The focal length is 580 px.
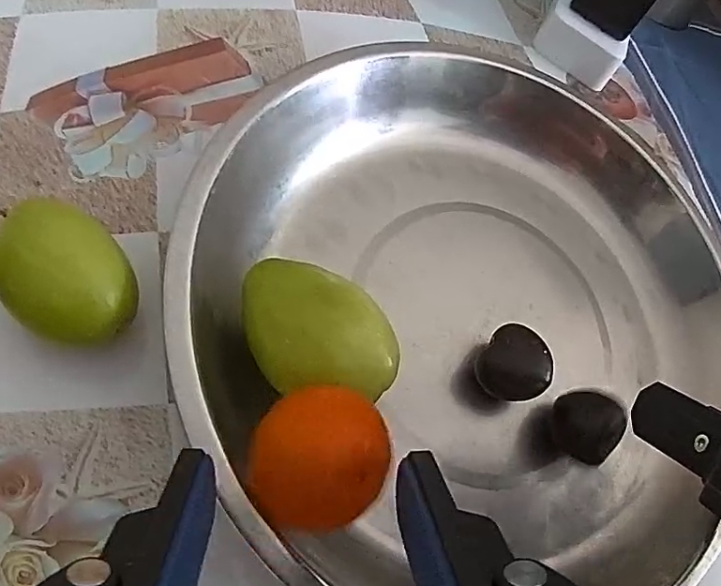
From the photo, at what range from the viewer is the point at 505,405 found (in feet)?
0.655

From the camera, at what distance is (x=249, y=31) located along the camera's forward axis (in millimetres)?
240

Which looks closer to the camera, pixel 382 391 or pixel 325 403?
pixel 325 403

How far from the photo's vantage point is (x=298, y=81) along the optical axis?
0.192 meters

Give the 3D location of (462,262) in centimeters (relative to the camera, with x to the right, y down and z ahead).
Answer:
(3.9, -1.2, 22.0)

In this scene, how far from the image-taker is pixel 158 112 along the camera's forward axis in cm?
20.9

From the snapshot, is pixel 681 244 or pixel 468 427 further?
pixel 681 244

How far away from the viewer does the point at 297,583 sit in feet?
0.416

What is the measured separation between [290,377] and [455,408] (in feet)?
0.219

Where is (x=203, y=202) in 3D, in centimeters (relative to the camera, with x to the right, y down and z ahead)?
(-4.6, -2.7, 16.4)

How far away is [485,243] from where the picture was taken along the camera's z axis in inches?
8.92

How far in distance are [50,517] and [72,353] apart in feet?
0.171

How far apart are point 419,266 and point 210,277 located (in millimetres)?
82

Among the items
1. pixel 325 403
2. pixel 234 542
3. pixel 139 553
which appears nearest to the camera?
pixel 139 553

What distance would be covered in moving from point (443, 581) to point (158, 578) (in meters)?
0.042

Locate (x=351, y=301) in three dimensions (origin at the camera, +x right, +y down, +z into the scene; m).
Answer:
(-0.003, 0.002, 0.161)

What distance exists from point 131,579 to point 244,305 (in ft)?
0.335

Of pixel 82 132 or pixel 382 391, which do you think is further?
pixel 82 132

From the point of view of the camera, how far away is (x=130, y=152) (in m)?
0.199

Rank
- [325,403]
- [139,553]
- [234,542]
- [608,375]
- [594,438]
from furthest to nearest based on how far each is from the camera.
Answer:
[608,375], [594,438], [234,542], [325,403], [139,553]

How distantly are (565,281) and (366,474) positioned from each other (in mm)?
145

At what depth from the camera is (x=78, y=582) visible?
66mm

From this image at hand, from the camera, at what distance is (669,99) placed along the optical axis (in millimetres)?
325
